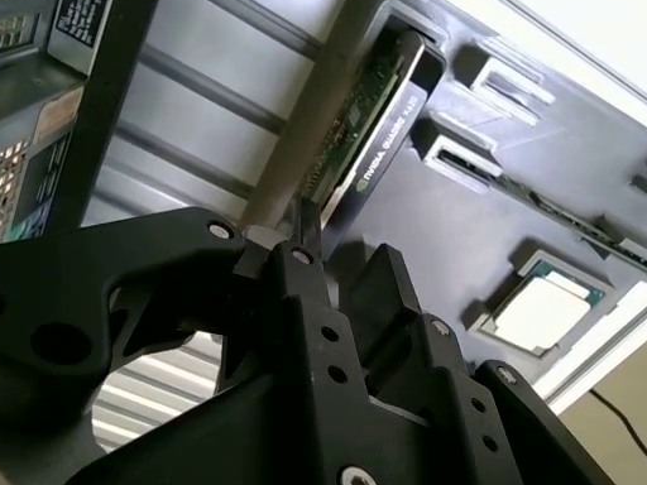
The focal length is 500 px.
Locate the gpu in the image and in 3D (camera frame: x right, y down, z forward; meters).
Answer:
[362, 126], at (0.013, -0.039, 0.169)

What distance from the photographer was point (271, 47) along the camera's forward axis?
228mm

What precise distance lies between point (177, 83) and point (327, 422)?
20.7cm

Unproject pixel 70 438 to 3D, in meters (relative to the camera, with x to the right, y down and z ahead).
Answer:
(-0.034, 0.026, 0.065)

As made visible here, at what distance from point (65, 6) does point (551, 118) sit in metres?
0.22

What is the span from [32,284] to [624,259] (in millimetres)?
259

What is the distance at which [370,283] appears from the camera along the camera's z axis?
0.489 feet

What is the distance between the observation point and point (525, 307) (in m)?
0.27

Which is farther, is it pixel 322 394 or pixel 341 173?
pixel 341 173

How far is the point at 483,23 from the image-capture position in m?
0.22

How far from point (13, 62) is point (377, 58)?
0.441 feet

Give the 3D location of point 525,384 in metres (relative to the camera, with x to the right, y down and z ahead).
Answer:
(0.046, 0.033, 0.113)

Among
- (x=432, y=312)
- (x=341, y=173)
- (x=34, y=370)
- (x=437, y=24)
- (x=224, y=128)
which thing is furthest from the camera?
(x=432, y=312)

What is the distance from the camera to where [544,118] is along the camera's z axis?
237 mm

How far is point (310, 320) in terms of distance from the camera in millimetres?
89

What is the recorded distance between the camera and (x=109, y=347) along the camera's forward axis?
0.223 feet

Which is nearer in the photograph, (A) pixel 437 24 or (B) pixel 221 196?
(A) pixel 437 24

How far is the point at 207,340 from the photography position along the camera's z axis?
314mm
